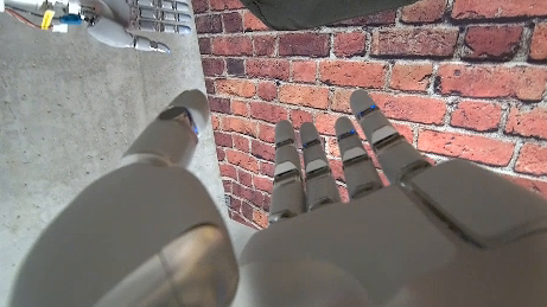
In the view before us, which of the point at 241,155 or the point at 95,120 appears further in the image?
the point at 241,155

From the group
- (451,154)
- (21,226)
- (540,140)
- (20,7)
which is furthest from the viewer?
(21,226)

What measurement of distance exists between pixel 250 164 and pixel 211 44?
0.44 meters

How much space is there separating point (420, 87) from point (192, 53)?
89.3 cm

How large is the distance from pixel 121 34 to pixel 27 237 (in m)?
0.71

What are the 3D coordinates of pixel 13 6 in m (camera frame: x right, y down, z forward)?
(-0.374, -0.196, 0.391)

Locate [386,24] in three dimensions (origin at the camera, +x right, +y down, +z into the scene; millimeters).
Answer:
(265, -279, 594)

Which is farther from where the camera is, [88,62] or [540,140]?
[88,62]

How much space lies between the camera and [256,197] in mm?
1082

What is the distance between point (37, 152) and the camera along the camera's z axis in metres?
0.79

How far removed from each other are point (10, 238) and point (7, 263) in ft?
0.23

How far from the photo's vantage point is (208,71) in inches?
41.02

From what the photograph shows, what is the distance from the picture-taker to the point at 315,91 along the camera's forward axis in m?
0.76

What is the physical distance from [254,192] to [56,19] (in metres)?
0.79

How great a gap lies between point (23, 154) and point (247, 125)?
2.114 ft

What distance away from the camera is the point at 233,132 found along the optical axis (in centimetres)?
107.1

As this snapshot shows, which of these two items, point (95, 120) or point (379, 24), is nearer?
point (379, 24)

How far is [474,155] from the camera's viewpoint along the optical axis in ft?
1.81

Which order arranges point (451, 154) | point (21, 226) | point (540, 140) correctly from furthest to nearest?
point (21, 226), point (451, 154), point (540, 140)

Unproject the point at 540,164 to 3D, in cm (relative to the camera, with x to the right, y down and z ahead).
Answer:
(51.6, 1.9, 48.6)

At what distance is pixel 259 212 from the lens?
3.585 feet

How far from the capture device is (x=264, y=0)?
1.431 ft

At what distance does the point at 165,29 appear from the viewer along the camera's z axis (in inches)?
20.67
